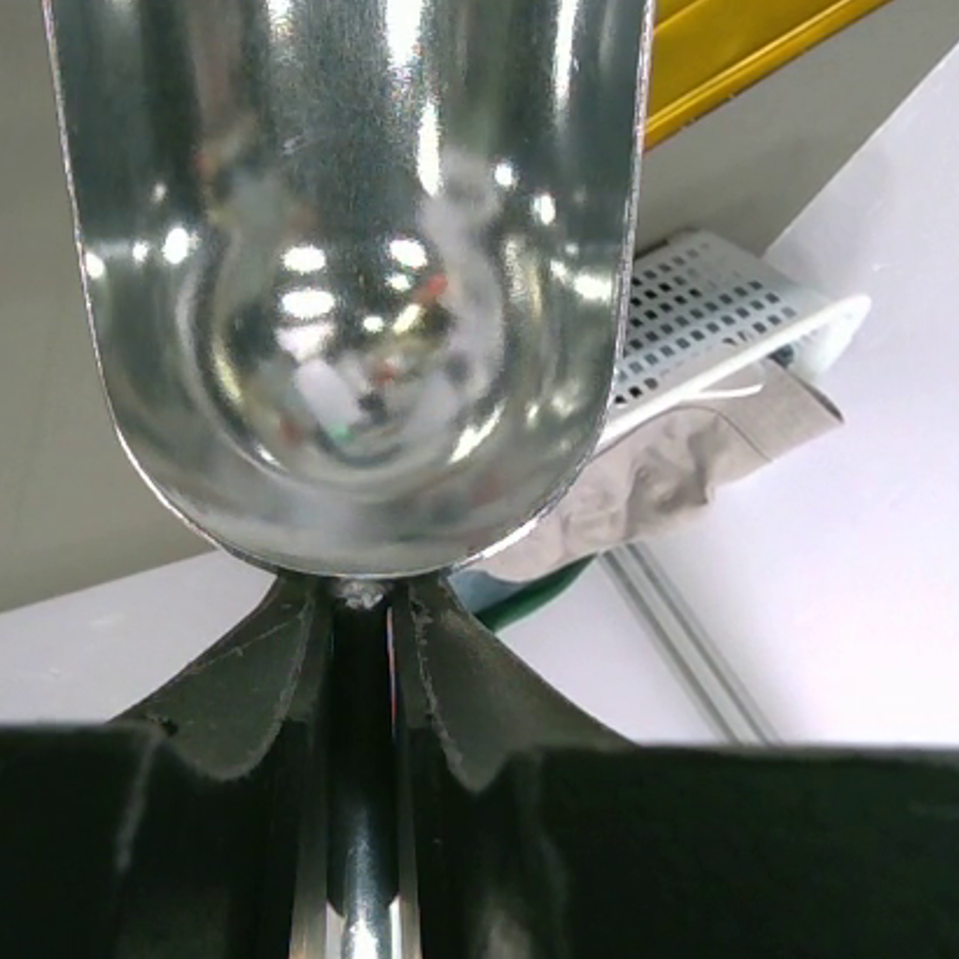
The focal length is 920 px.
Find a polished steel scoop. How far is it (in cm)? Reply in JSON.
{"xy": [353, 75], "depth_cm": 9.2}
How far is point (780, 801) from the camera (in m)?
0.03
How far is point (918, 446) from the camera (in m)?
0.61
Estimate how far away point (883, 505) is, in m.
0.64
